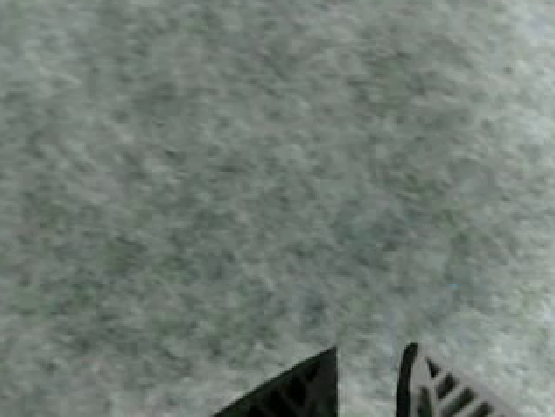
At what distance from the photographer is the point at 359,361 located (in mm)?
132

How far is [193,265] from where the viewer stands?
0.135 meters

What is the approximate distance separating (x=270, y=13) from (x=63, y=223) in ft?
0.164

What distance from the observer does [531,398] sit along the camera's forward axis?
131 millimetres

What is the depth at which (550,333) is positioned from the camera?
132mm

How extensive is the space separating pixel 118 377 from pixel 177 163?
0.037m

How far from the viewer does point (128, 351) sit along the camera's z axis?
0.133 m

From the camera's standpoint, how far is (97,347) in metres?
0.133

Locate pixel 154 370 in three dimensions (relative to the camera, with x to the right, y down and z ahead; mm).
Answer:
(-20, 27, 132)

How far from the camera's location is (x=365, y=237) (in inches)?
5.33

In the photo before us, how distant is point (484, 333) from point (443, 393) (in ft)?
0.069

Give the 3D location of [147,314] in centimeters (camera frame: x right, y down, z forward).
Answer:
(-2.1, 1.8, 13.4)

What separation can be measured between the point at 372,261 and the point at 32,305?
0.056 meters

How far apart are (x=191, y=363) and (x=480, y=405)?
5.0 centimetres

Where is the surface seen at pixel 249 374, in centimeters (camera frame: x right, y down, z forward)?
(-0.5, 2.8, 13.2)

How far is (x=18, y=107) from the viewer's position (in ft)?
0.457

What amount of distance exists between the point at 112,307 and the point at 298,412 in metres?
0.038

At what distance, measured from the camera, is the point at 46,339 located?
13.4 cm
